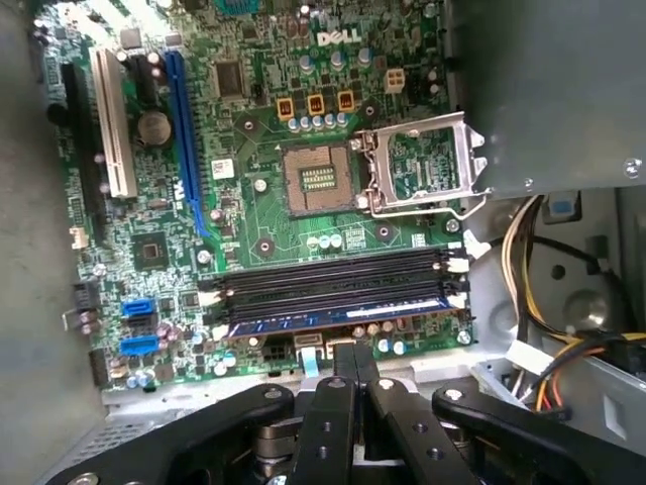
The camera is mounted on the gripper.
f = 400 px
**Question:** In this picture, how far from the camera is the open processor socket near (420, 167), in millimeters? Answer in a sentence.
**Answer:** From where the picture was taken, the open processor socket near (420, 167) is about 247 mm away.

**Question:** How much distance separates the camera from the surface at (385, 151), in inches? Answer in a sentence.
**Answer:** The z-distance from the camera to the surface at (385, 151) is 9 in.

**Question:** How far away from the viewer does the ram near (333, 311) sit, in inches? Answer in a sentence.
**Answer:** From the viewpoint of this photo, the ram near (333, 311) is 10 in away.

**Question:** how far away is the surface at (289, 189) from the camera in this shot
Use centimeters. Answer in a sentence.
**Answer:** The depth of the surface at (289, 189) is 25 cm.

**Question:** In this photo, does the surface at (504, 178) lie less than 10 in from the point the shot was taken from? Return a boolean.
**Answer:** True

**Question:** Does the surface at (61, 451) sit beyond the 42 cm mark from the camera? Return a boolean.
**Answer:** False

